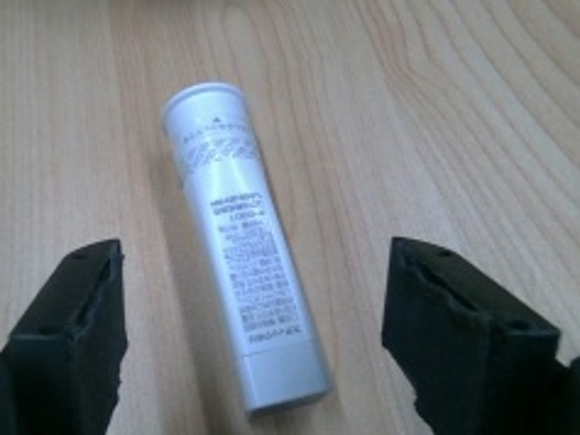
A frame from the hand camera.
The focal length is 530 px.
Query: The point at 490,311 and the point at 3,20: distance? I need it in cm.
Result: approx. 20.1 centimeters
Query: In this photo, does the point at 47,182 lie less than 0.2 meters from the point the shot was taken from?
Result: yes
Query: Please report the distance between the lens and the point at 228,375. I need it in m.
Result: approx. 0.134 meters
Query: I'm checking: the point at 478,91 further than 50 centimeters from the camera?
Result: no
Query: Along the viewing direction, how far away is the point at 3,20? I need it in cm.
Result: approx. 19.3 centimeters
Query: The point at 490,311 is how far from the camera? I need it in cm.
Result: approx. 7.5 centimeters
